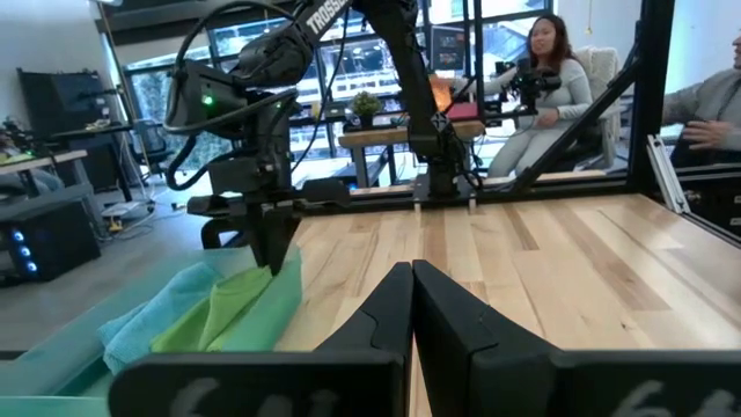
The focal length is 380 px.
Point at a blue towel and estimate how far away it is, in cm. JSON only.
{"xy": [127, 334], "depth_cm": 36.5}
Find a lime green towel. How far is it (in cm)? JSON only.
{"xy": [202, 329], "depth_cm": 39.6}
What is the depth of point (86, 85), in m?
3.99
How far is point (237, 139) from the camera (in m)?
0.41
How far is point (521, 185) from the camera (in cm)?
73.7
